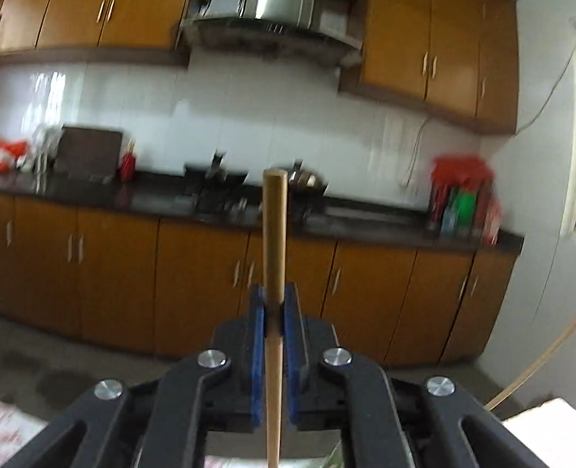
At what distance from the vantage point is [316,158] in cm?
190.5

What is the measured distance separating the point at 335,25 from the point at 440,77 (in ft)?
2.325

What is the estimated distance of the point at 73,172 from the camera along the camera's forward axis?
1607mm

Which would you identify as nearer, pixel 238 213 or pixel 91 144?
pixel 238 213

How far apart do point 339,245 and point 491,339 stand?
126.7 cm

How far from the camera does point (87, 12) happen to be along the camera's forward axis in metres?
1.169

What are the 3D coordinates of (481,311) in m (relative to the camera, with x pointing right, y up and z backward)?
(1.131, -0.465, -1.685)

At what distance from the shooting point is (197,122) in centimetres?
175.3

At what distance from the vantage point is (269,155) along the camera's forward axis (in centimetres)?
185.7

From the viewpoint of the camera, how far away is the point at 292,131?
184.8 centimetres

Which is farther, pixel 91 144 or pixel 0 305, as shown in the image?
pixel 91 144

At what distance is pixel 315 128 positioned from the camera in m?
1.863

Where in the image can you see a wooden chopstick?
(274, 237)

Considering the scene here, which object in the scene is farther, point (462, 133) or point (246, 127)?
point (462, 133)

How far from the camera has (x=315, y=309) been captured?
1.499 m

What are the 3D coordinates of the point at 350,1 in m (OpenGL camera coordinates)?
(0.400, 1.399, -1.652)

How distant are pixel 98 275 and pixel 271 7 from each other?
1512 mm

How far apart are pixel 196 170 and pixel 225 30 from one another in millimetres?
676
